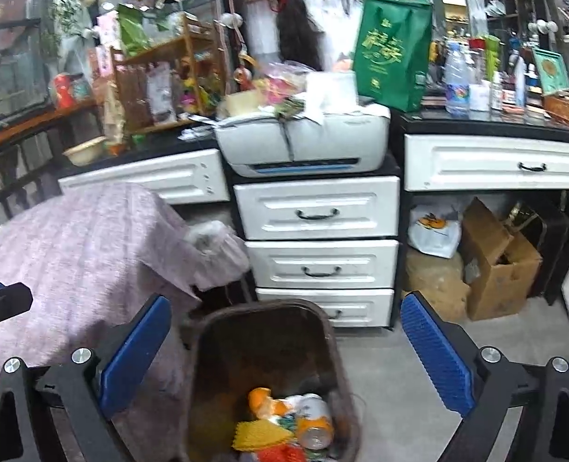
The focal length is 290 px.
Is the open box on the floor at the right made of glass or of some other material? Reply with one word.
Cardboard
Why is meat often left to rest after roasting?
Resting lets the juices settle back through the meat, so less is lost when it is carved.
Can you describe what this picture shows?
A gripper with blue pads reaches into a cluttered room with a cloth-covered table, drawers, a crowded counter and an open container holding a few items.
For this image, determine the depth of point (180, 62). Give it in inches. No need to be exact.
34 inches
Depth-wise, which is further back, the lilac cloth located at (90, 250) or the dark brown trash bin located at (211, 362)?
the dark brown trash bin
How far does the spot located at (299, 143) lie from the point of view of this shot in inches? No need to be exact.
25 inches
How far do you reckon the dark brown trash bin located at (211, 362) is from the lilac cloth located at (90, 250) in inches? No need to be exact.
10 inches
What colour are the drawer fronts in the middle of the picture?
The drawer fronts are white.
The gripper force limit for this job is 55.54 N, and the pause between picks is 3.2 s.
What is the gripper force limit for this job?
The gripper force limit is 55.54 N.
